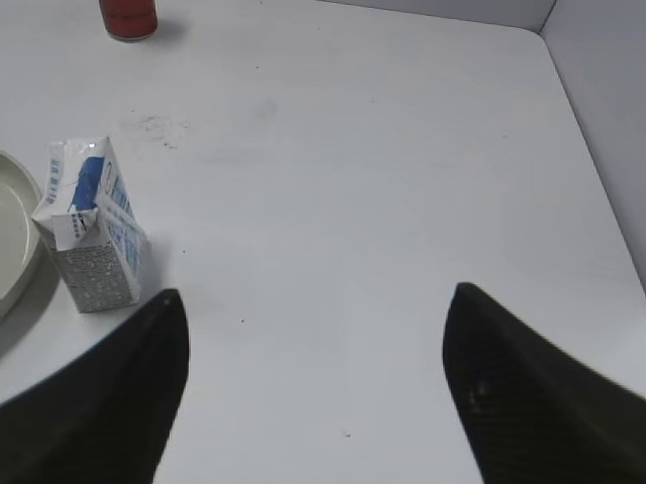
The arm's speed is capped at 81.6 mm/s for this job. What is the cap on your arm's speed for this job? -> 81.6 mm/s
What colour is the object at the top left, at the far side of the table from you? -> Dark red
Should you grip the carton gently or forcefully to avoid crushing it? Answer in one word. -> Gently
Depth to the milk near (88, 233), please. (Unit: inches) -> 11.4 inches
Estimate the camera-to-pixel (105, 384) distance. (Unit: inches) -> 3.1 inches
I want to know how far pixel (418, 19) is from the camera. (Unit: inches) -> 25.4 inches
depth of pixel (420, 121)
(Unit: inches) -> 20.3 inches
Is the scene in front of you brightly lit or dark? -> Brightly lit
